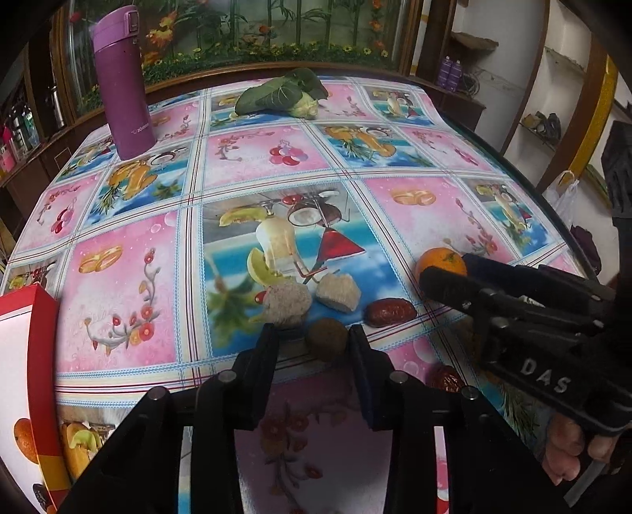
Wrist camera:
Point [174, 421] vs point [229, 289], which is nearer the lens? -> point [174, 421]
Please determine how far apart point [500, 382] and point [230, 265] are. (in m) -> 0.201
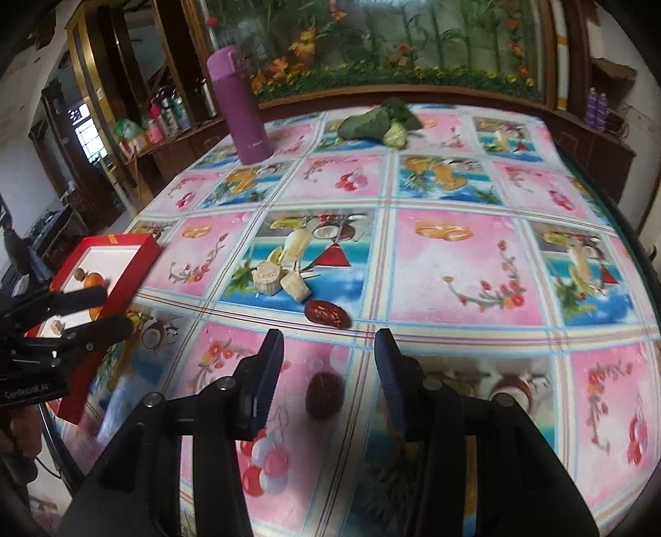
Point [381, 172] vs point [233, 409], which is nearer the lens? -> point [233, 409]
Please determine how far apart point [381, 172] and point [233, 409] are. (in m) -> 0.310
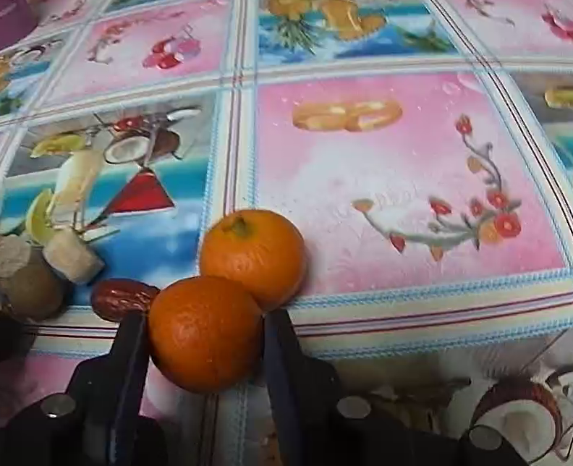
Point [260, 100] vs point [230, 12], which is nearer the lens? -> point [260, 100]
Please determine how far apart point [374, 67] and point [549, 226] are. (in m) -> 0.131
